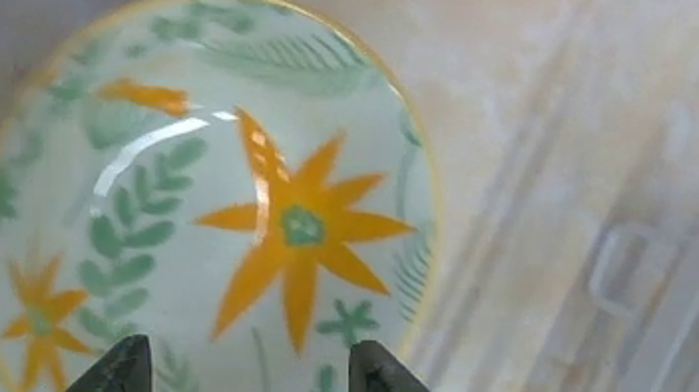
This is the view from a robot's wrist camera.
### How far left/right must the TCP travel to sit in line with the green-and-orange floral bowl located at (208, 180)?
left: 1.3 centimetres

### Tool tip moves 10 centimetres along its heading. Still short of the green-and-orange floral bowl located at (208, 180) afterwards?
no

